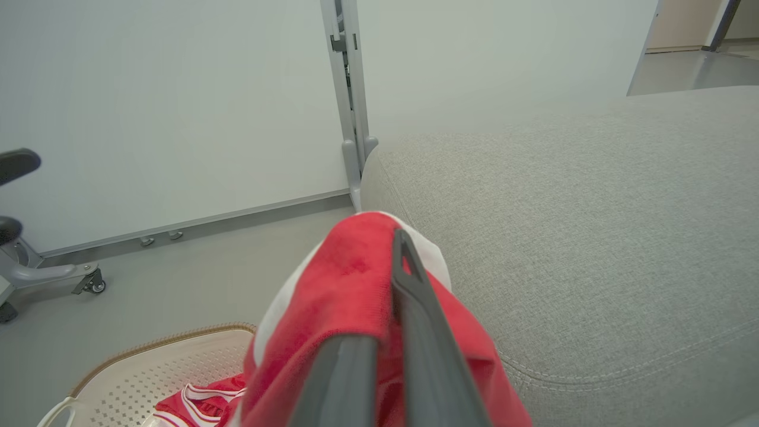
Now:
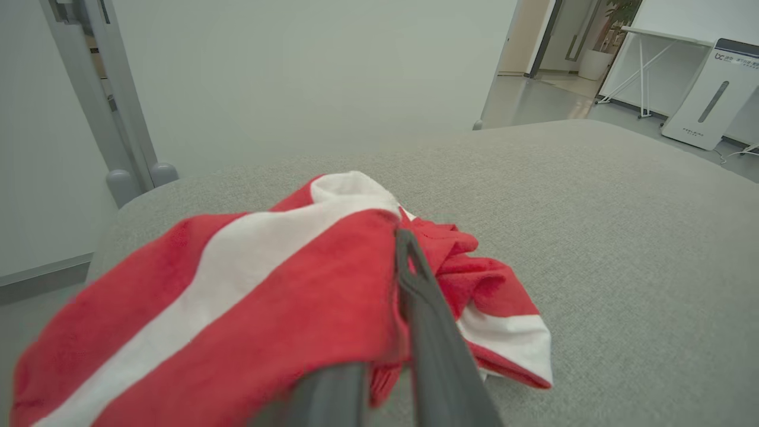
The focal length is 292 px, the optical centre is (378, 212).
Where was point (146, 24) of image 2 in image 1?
[374, 48]
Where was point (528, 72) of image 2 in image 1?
[707, 45]
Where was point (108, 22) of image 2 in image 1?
[356, 49]
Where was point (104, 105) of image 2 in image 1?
[346, 99]
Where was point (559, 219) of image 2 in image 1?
[666, 141]
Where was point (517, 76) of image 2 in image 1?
[692, 50]
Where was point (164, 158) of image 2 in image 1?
[372, 133]
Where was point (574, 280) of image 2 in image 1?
[663, 166]
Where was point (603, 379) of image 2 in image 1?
[663, 199]
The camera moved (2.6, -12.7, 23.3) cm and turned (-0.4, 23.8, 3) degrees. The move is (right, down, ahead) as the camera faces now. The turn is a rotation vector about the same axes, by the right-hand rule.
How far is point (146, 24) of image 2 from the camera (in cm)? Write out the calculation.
In image 1: (374, 48)
Lens distortion: too large to triangulate
Depth ≈ 41.8 cm
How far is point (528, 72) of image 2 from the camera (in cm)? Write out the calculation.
In image 1: (707, 45)
Lens distortion: too large to triangulate
Depth ≈ 349.1 cm
